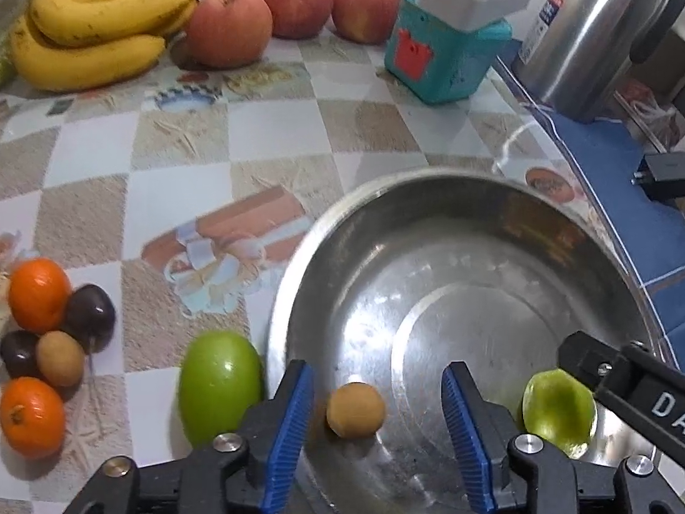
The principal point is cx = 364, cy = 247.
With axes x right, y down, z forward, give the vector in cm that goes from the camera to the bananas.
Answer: (-20.5, -19.0, 19.7)
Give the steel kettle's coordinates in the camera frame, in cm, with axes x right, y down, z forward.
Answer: (23.9, -24.8, 30.0)
